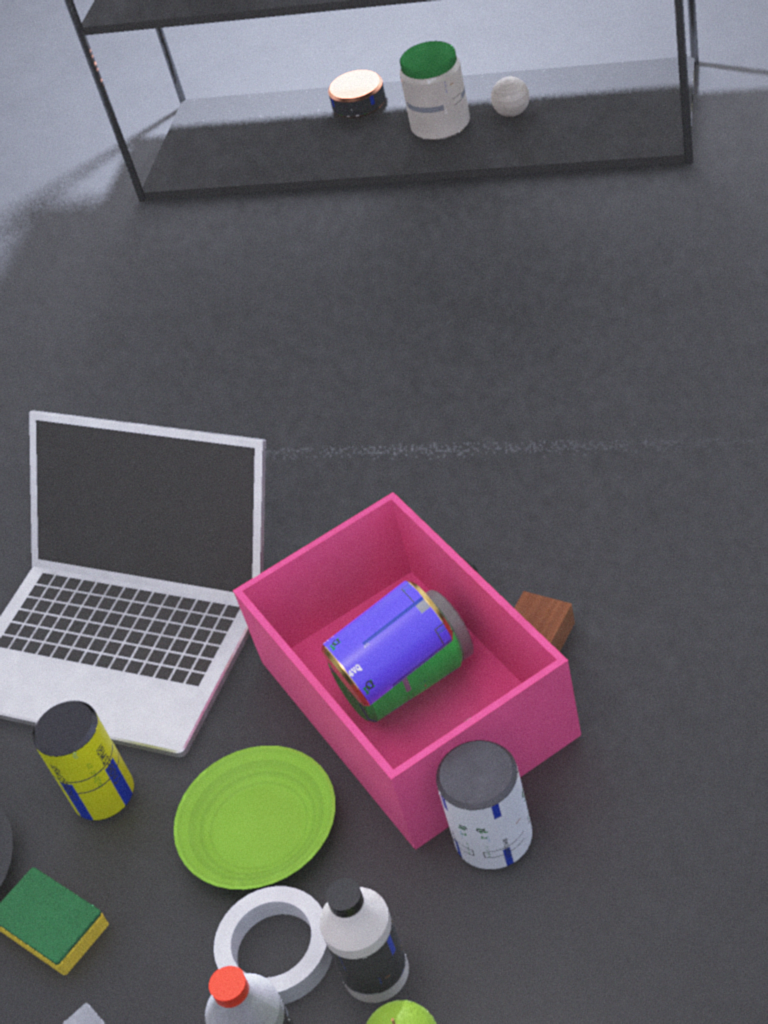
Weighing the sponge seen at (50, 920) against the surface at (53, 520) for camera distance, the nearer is the sponge seen at (50, 920).
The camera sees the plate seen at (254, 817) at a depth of 1.5 m.
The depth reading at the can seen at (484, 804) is 1.4 m.
